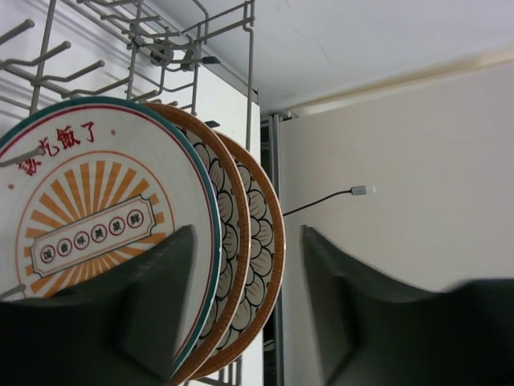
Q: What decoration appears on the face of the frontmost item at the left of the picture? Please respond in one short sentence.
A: It bears an orange sunburst of radiating rays, crossed by a banner of circled characters, with red characters above.
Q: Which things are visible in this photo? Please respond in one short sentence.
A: The photo shows several plates, a metal wire rack, a thin dark cable with a connector at its end, pale surfaces and blurred dark gripper fingers.
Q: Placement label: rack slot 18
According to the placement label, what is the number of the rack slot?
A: Slot 18
Q: How far to the side of the end effector does the orange sunburst located at (88, 217) lie? Answer in cm.
A: left 10.8
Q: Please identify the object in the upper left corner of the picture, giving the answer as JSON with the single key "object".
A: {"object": "wire rack"}
